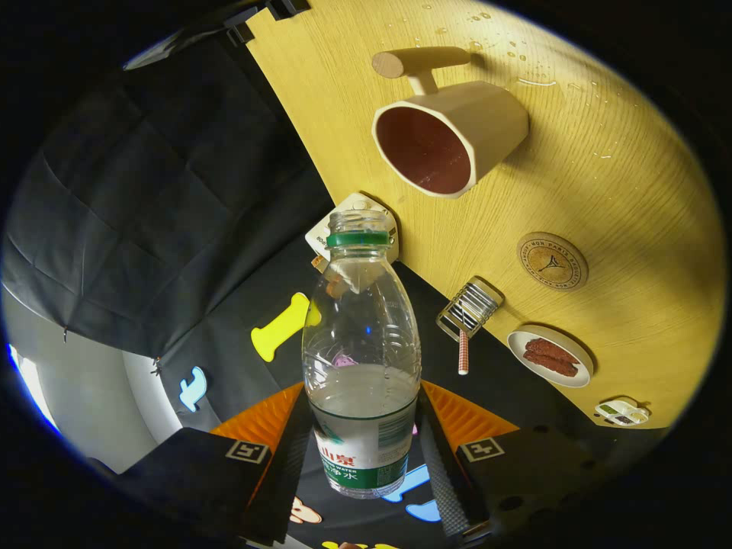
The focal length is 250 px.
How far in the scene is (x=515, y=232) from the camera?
0.941 feet

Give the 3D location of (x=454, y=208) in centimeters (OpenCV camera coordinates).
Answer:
(13.5, -11.7, 35.4)

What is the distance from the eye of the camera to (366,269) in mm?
113

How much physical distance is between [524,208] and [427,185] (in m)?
0.147

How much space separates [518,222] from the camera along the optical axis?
10.55 inches

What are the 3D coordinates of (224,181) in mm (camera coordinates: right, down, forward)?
(-511, -394, 744)

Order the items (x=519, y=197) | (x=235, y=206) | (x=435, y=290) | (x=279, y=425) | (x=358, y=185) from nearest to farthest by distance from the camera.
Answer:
(x=279, y=425) < (x=519, y=197) < (x=358, y=185) < (x=435, y=290) < (x=235, y=206)

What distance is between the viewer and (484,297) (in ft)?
1.346

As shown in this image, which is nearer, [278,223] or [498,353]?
[498,353]

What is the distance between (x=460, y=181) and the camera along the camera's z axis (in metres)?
0.167

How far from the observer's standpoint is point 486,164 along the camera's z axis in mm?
128

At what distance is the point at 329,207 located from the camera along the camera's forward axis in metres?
1.058

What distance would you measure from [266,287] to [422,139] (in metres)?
0.917

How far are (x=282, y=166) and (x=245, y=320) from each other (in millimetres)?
708

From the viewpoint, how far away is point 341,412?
9.8cm

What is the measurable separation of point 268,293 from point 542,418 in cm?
105.4

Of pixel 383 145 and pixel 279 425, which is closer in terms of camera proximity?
pixel 279 425

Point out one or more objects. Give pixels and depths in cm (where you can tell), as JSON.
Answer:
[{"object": "wooden table", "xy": [635, 191]}, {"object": "small dish", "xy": [622, 412]}, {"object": "round cork coaster", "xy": [552, 261], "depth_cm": 25.7}, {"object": "cream cup", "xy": [448, 137]}, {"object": "white card", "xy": [322, 232]}, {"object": "clear plastic bottle", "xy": [361, 358]}]
